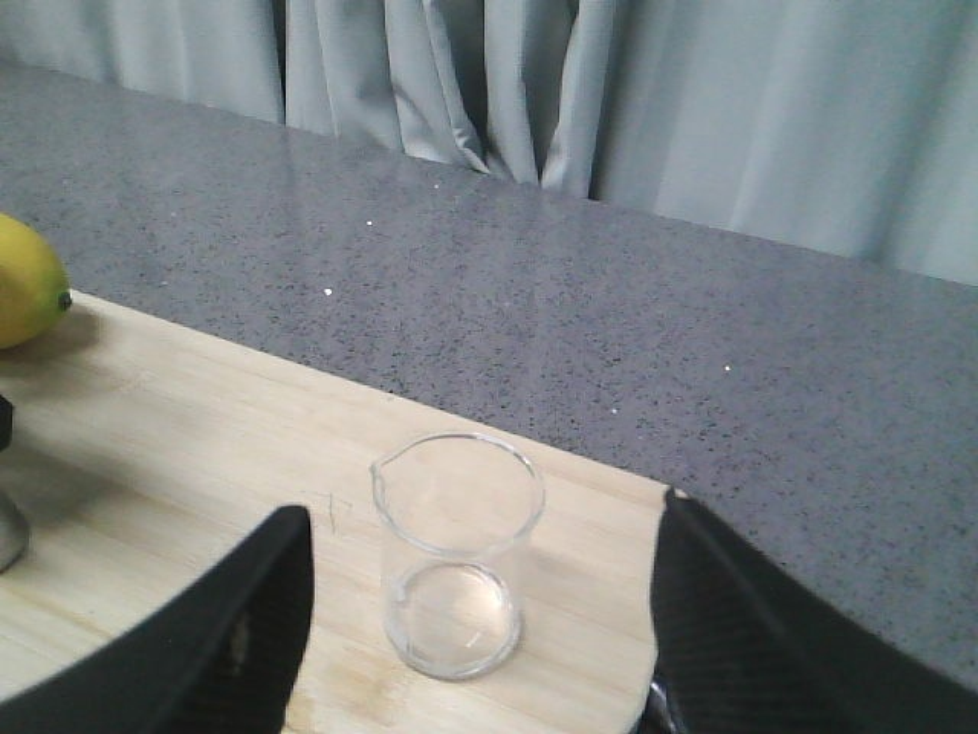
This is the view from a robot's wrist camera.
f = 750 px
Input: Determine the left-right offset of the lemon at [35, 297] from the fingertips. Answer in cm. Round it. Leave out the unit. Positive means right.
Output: -20
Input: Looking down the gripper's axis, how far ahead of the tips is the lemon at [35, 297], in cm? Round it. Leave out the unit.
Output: 22
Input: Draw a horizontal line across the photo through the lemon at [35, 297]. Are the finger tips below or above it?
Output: below
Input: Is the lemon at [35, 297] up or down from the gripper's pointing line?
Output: down
